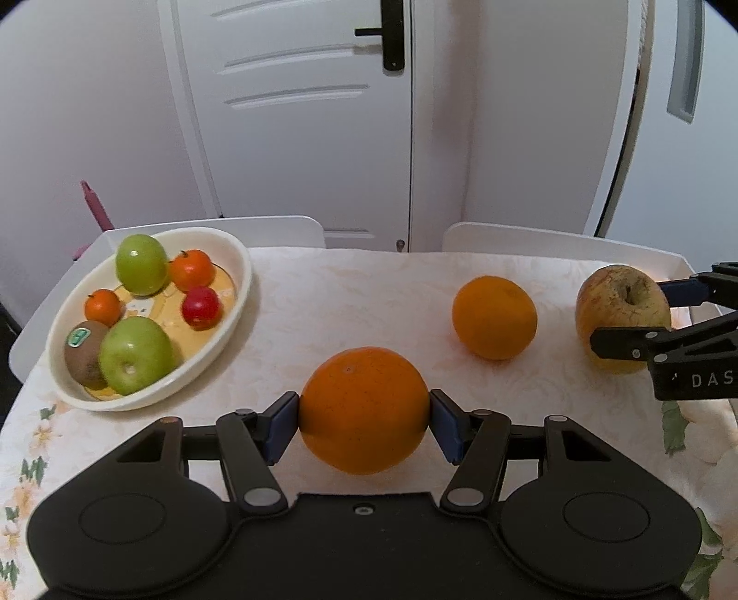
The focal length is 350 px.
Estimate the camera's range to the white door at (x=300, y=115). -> Approx. 97.7cm
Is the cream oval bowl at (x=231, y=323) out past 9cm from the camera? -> Yes
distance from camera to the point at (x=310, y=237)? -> Approx. 30.1cm
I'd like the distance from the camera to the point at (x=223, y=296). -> Approx. 26.9cm
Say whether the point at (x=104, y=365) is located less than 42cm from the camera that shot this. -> Yes
